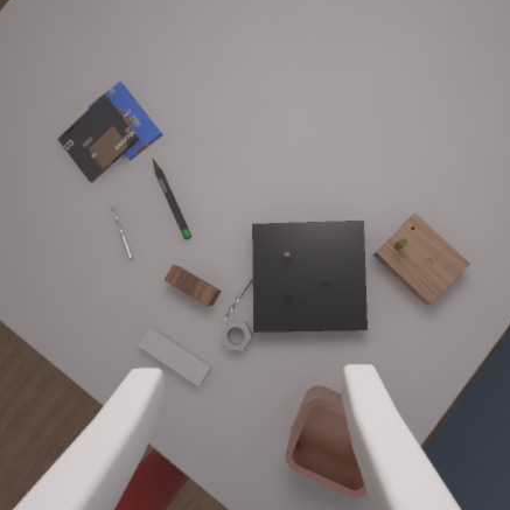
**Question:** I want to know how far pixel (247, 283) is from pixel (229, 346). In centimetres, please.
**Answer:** 7.6

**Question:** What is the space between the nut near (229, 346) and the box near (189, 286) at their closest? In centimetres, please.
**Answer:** 2.9

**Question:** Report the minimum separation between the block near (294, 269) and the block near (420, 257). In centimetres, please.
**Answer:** 1.2

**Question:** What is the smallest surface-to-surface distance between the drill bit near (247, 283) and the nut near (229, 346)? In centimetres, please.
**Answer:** 0.5

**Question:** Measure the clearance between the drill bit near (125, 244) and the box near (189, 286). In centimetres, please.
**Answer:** 5.4

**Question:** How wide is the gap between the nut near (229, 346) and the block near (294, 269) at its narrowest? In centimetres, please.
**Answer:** 0.6

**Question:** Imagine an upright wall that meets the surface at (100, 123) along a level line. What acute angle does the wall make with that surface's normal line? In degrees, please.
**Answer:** 8

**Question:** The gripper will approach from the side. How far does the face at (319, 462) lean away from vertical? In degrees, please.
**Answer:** 0

